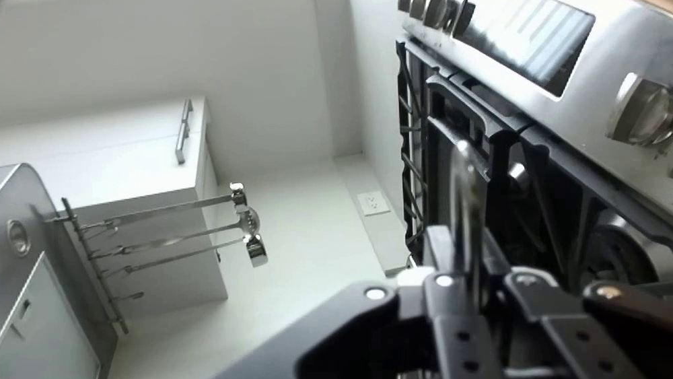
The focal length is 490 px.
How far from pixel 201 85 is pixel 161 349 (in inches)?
34.16

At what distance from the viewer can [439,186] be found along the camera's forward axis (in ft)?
2.657

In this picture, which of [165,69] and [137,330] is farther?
[165,69]

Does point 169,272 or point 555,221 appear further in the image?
point 169,272

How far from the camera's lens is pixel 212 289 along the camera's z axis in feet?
4.004

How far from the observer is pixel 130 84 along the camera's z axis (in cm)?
160.8

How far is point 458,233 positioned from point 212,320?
3.786ft

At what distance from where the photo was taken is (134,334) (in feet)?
3.882

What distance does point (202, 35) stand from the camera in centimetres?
158.0

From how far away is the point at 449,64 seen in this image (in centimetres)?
77.3

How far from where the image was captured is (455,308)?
0.358 ft

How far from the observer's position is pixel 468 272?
0.444 feet

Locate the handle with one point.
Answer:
(469, 194)

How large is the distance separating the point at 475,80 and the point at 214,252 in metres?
0.731

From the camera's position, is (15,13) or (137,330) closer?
(137,330)

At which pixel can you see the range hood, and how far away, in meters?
(3, 285), 0.779 meters

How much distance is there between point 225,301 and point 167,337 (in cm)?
15.9

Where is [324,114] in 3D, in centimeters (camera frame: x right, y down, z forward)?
(-4.2, -26.7, 176.5)

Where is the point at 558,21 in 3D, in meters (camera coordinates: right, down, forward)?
(0.238, -0.180, 0.522)
